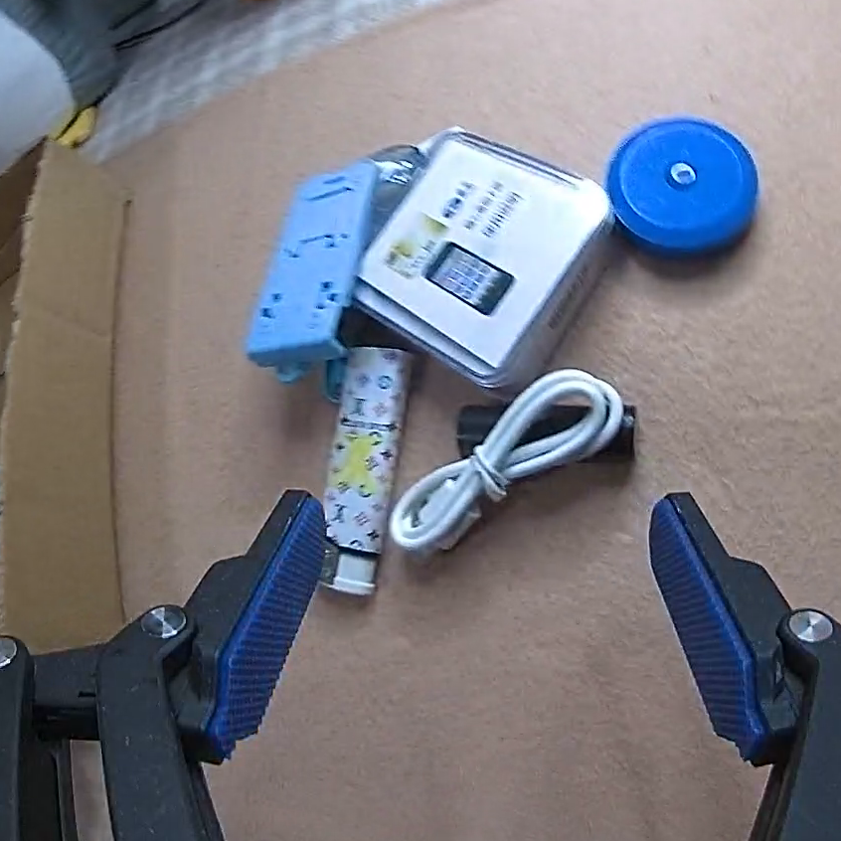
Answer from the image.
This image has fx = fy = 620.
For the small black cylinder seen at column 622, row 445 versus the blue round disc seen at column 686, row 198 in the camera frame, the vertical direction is down.
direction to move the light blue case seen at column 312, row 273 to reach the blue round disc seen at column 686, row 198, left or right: right
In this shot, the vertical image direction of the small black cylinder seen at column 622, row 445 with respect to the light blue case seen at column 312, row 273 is down.
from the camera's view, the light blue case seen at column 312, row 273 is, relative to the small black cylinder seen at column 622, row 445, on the left.
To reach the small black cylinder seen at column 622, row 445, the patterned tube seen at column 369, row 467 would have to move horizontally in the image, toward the right.
